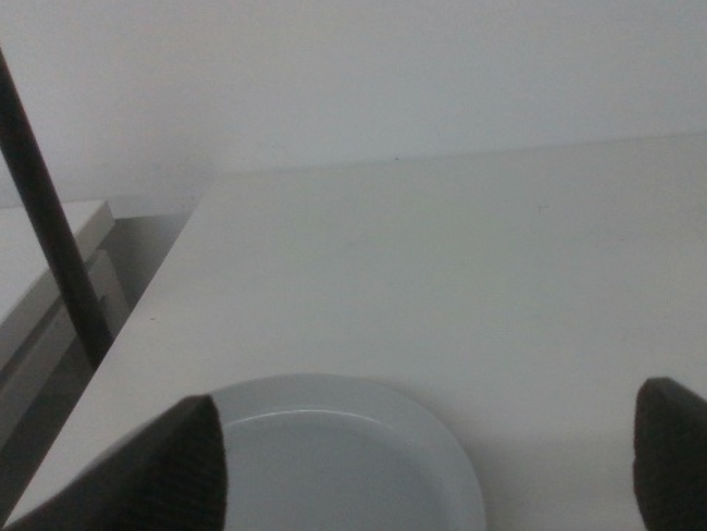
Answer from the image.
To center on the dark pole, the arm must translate left.
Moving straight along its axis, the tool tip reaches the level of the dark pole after 28.9 cm.
